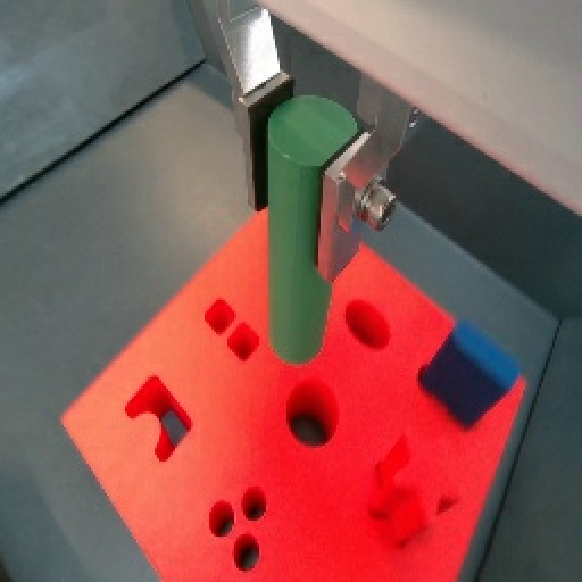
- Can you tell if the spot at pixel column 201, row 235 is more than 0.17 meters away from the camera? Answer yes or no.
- Yes.
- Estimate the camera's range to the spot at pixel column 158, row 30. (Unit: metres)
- 0.462 meters.
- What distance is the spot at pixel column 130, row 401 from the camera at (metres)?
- 0.237 meters.
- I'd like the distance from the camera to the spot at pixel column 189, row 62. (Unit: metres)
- 0.486 meters.
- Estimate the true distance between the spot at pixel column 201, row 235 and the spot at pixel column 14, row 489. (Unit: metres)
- 0.217 meters.
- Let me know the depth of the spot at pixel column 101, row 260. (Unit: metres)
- 0.346 meters.
